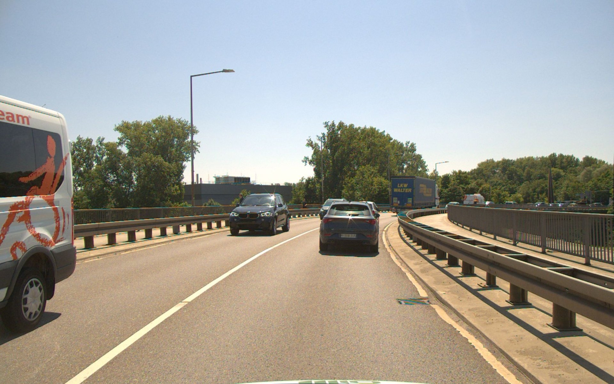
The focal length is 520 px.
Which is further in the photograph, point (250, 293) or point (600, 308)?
point (250, 293)

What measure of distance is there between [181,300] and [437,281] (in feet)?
14.5

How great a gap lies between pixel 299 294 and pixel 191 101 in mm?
24431

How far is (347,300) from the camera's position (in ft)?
25.6

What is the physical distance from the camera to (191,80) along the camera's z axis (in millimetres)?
30583

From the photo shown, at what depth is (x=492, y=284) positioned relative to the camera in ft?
27.0

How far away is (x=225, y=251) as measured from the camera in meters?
15.1

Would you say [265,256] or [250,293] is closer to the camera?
[250,293]

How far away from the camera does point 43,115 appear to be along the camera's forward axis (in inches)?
236

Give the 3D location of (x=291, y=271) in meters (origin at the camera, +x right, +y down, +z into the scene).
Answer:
(-0.43, 1.67, 10.96)

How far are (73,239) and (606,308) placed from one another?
5936 mm

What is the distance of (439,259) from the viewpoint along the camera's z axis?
12.2 meters

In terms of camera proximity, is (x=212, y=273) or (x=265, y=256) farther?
(x=265, y=256)

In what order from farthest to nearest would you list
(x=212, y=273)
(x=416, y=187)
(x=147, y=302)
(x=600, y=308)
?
1. (x=416, y=187)
2. (x=212, y=273)
3. (x=147, y=302)
4. (x=600, y=308)

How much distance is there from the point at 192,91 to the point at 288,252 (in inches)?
719

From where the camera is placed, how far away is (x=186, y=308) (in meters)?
7.01

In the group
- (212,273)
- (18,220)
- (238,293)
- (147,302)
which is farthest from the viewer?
(212,273)

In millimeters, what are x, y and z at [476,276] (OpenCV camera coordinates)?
(2998, 1509, 9381)

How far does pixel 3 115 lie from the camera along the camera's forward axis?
5.18 meters

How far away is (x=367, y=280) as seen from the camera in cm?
978

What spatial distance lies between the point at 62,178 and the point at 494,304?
19.0ft

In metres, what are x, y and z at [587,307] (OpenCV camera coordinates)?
(2.39, 0.98, 4.47)

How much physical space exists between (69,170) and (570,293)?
586cm
